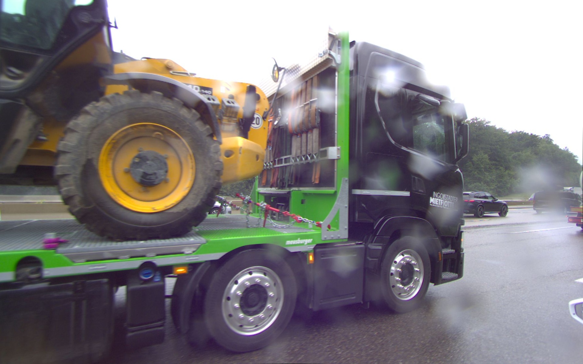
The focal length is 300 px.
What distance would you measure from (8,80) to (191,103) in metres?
1.42

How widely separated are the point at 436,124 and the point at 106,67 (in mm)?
3937

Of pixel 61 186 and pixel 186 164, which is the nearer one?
pixel 61 186

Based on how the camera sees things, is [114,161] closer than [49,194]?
No

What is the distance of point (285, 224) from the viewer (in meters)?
3.62

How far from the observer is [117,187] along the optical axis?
241 cm

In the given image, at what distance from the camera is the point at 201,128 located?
132 inches

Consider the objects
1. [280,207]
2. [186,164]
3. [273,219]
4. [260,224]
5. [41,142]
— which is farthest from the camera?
[280,207]

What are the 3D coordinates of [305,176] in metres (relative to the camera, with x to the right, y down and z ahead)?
(0.13, -0.09, 3.31)

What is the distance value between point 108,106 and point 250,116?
1760mm

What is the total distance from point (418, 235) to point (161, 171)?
3.03 meters

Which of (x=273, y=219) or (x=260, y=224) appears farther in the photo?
(x=260, y=224)

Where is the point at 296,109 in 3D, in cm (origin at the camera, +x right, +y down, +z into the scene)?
(4, -79, 331)

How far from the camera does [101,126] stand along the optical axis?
7.58 ft

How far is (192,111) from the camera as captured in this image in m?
3.23

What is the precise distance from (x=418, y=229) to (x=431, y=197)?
556 millimetres

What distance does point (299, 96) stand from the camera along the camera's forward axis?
11.0ft

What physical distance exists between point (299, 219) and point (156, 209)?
1635 millimetres

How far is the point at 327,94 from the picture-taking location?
121 inches

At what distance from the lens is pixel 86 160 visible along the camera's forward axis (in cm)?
231

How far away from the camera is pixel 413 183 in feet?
12.1

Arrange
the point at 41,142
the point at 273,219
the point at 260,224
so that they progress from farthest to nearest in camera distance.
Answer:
the point at 260,224, the point at 273,219, the point at 41,142

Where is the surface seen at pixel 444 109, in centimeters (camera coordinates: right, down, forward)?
(195, -92, 387)
